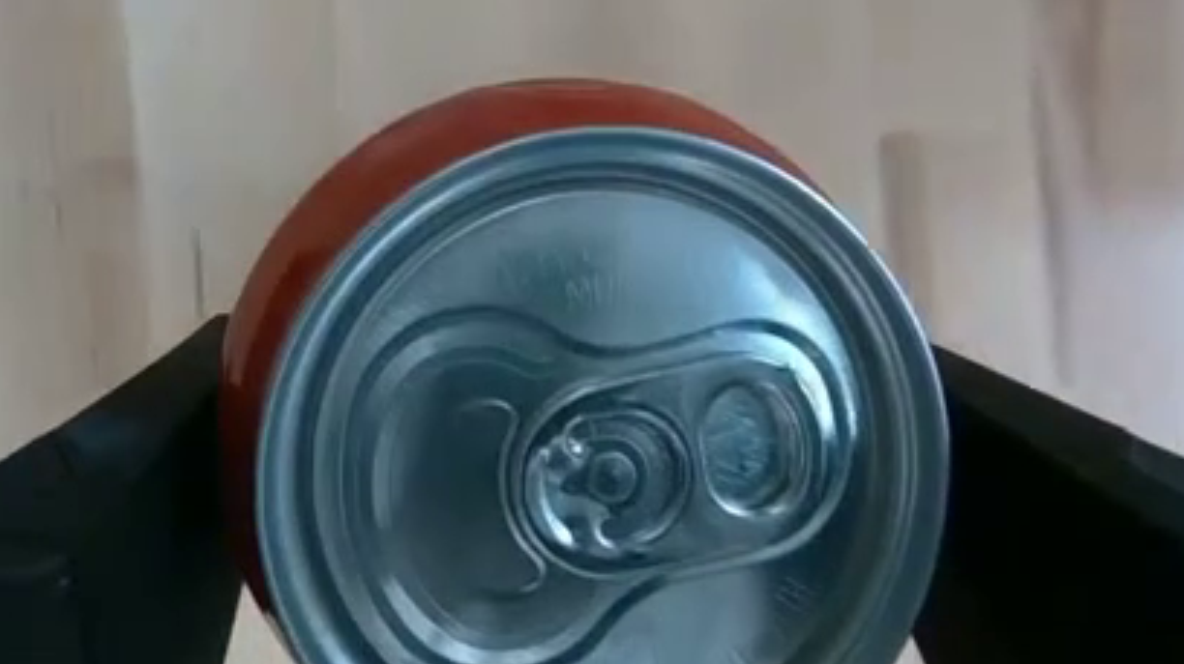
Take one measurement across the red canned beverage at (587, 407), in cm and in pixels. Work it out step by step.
Physical size ≈ 6.0 cm
Opposite edges: (222, 407), (941, 407)
Size in pixels = 941 - 222 = 719 px
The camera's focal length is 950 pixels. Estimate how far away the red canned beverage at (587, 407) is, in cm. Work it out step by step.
Depth = focal length · physical size / size in pixels = 950 · 6.0 / 719 = 7.9 cm
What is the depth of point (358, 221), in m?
0.074
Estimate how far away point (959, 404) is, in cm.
8.3
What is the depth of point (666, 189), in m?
0.076
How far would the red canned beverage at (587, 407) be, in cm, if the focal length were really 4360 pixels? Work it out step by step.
Depth = focal length · physical size / size in pixels = 4360 · 6.0 / 719 = 36.4 cm
